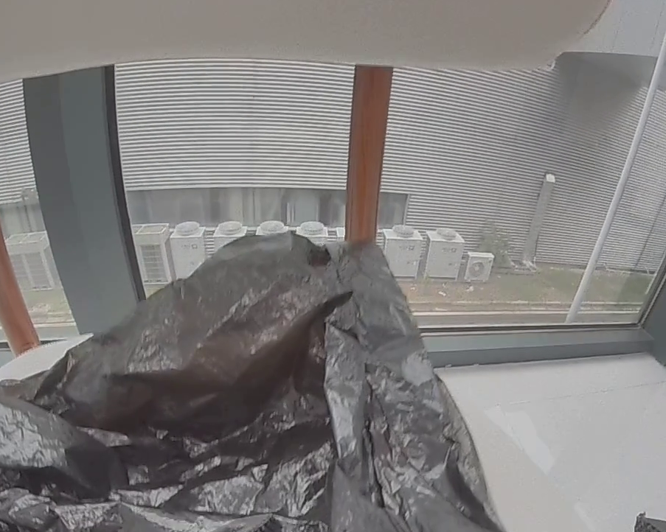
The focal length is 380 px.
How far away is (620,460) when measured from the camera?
614 millimetres

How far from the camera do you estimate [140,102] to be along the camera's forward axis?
24.74 inches

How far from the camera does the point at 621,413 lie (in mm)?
743

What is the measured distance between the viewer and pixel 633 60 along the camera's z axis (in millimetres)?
622

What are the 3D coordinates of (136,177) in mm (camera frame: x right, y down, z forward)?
(-351, -161, 679)

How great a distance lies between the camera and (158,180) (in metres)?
0.687

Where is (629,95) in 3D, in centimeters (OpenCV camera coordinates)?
(61.4, -41.3, 65.7)

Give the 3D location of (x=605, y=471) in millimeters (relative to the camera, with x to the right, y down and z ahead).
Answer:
(561, 430, 593)

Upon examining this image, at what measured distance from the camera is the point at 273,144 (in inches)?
26.98

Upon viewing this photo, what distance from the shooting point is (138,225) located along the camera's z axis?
0.714 m

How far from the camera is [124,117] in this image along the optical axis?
2.079 ft

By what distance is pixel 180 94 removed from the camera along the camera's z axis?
24.93 inches
